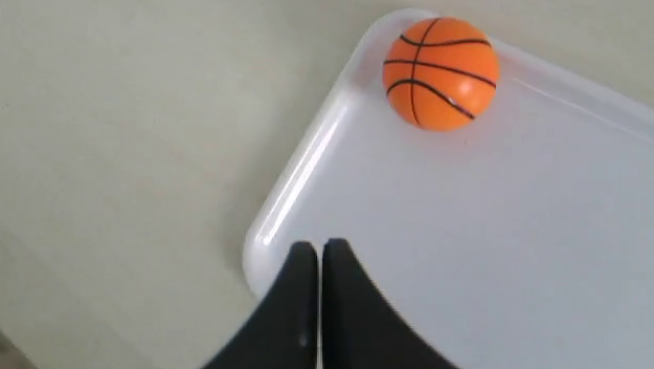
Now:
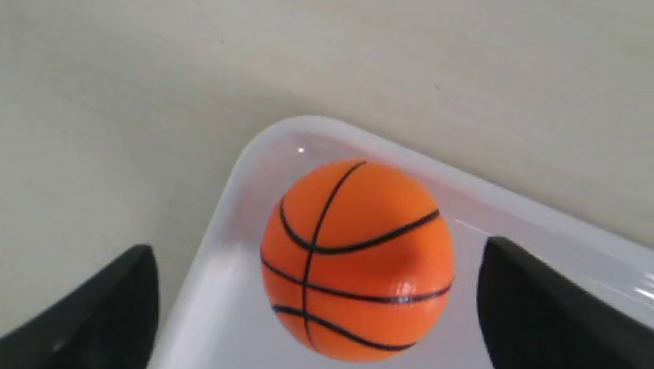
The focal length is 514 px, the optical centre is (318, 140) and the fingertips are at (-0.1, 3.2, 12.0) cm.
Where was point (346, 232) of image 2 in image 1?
[439, 39]
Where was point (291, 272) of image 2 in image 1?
[406, 58]
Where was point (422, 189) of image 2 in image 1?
[479, 31]
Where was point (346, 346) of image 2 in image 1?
[433, 101]
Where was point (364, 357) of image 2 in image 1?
[444, 124]
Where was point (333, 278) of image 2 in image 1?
[431, 59]
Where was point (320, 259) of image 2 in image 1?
[425, 49]
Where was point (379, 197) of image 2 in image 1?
[457, 27]
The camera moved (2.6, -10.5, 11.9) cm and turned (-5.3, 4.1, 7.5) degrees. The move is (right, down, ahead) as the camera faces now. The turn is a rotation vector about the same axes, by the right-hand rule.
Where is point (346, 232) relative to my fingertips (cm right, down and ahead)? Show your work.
In image 1: (439, 39)
Lens distortion: small
Without the rotation = (439, 39) rotated by (5.3, -4.1, -7.5) degrees = (386, -22)
Disparity in y = -22 - 232 = -254 px
Pixels from centre = -22 - 140 = -162 px
Depth = (focal length × move down - pixels from centre × move ahead) / disparity = (514 × (-10.5) - (-162) × 11.9) / (-254) = (-5397 - (-1927.8)) / (-254) = -3469.2 / (-254) = 13.7 cm
Right of the camera = (x - centre x) × depth / focal length = (346 - 318) × 13.7 / 514 = 0.7 cm
Down from the camera = (y - centre y) × depth / focal length = (232 - 140) × 13.7 / 514 = 2.5 cm
From the fingertips = (right, down, depth) - fingertips = (0.7, 2.5, 13.7) - (-0.1, 3.2, 12.0) = (0.8, -0.7, 1.7) cm
Between the fingers? no
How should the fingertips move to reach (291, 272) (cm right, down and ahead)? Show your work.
In image 1: (406, 58)
Lens distortion: small
Without the rotation = (406, 58) rotated by (5.3, -4.1, -7.5) degrees = (355, 1)
Disparity in y = 1 - 272 = -271 px
Pixels from centre = 1 - 140 = -139 px
Depth = (focal length × move down - pixels from centre × move ahead) / disparity = (514 × (-10.5) - (-139) × 11.9) / (-271) = (-5397 - (-1654.1)) / (-271) = -3742.9 / (-271) = 13.8 cm
Right of the camera = (x - centre x) × depth / focal length = (291 - 318) × 13.8 / 514 = -0.7 cm
Down from the camera = (y - centre y) × depth / focal length = (272 - 140) × 13.8 / 514 = 3.5 cm
From the fingertips = (right, down, depth) - fingertips = (-0.7, 3.5, 13.8) - (-0.1, 3.2, 12.0) = (-0.6, 0.3, 1.8) cm
Between the fingers? no
